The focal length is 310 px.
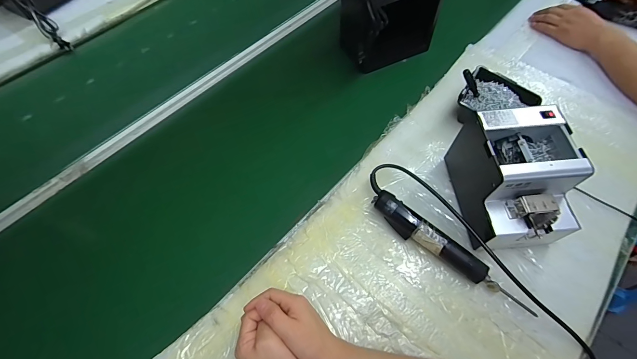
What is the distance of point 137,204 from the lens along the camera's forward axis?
699 millimetres

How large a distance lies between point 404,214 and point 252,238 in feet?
1.513

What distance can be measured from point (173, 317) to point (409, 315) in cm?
54.1

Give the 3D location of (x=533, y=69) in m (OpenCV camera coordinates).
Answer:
(0.499, -0.255, 0.710)

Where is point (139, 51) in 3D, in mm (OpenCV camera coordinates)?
(-476, -340, 816)

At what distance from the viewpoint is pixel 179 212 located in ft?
2.483

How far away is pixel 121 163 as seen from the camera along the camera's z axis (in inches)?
26.51

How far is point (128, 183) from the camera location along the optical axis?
27.06 inches

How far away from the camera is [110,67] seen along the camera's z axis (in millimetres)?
792

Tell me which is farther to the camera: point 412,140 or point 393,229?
point 412,140

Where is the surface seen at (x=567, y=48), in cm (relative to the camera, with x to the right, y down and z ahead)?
(59.8, -31.4, 73.4)

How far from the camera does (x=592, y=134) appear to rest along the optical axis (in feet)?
2.028

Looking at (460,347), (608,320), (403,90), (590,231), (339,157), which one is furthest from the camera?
(608,320)

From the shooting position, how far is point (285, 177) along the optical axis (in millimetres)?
834

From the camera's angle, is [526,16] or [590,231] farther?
[526,16]

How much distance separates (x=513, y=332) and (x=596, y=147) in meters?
0.426

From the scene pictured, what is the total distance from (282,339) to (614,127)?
2.416 feet

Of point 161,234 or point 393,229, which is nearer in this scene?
point 393,229

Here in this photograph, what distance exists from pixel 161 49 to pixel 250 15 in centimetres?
27.3

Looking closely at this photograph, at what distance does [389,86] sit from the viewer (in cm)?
73.1

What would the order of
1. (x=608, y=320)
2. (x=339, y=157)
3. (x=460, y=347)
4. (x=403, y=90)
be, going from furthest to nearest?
1. (x=608, y=320)
2. (x=339, y=157)
3. (x=403, y=90)
4. (x=460, y=347)

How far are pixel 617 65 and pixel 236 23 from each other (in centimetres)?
93.7

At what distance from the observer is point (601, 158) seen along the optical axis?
0.595m
